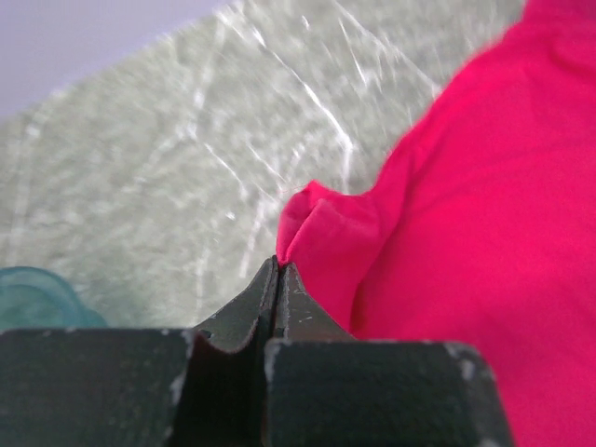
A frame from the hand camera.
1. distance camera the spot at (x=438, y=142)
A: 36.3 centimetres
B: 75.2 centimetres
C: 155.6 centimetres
A
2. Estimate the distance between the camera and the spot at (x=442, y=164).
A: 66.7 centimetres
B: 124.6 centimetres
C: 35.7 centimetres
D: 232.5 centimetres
C
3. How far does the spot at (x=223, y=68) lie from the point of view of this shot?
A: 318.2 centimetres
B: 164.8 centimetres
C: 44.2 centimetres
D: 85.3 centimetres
C
